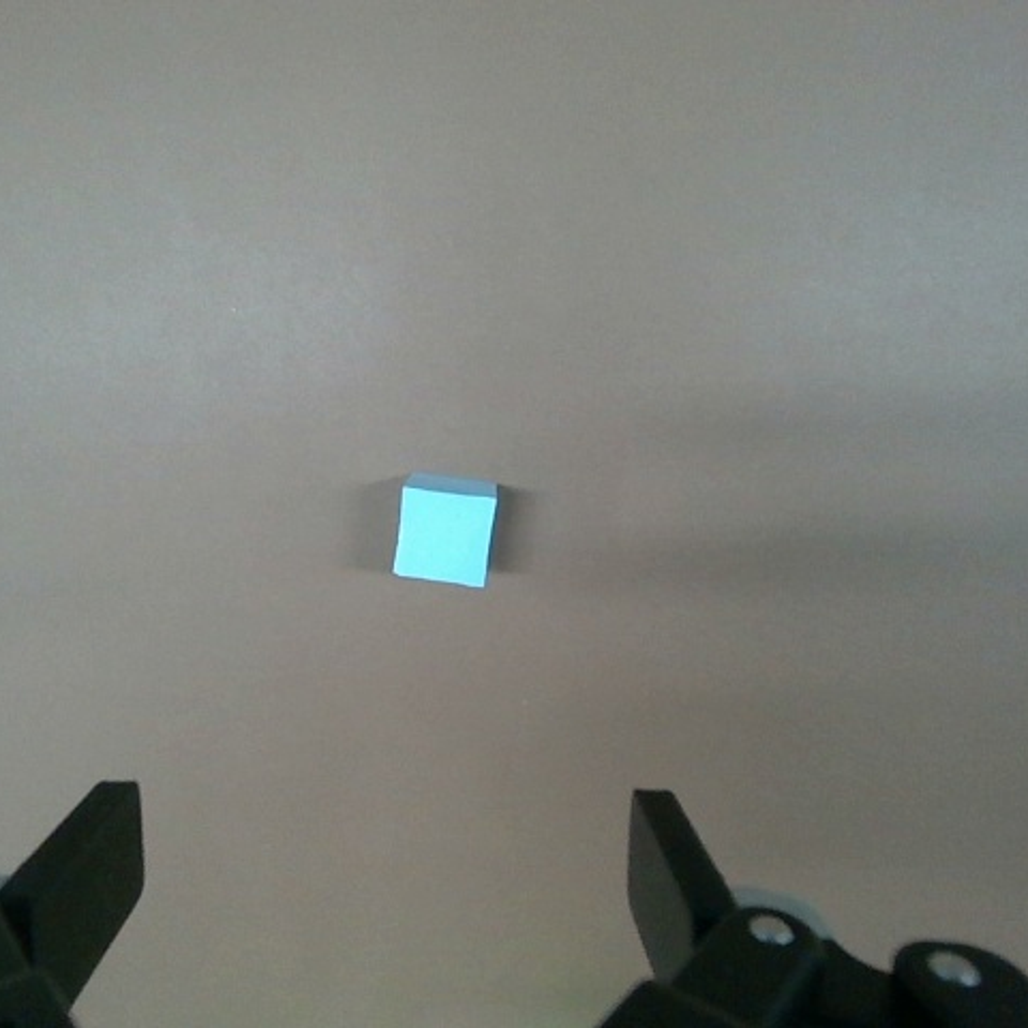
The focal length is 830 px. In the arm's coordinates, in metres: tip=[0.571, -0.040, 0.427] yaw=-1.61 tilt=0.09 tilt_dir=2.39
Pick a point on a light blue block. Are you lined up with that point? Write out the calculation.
Light blue block: at (444, 512)
Where the gripper would land: (455, 534)
Offset right in the image ~ -0.008 m
Offset up in the image ~ 0.014 m
Image right, in the arm's axes = (cos(yaw), sin(yaw)) = (cos(-1.61), sin(-1.61)) = (-0.039, -0.999)
Image up, in the arm's axes = (-sin(yaw), cos(yaw)) = (0.999, -0.039)
Move = offset right * image right + offset up * image up = -0.008 * (-0.039, -0.999) + 0.014 * (0.999, -0.039) = (0.014, 0.007) m
Goal = tip + move = (0.571, -0.040) + (0.014, 0.007) = (0.585, -0.033) m
Length of the move = sqrt(0.014**2 + 0.007**2) = 0.016 m
Lined up (within 0.02 m)? 0.016 < 0.02, so yes
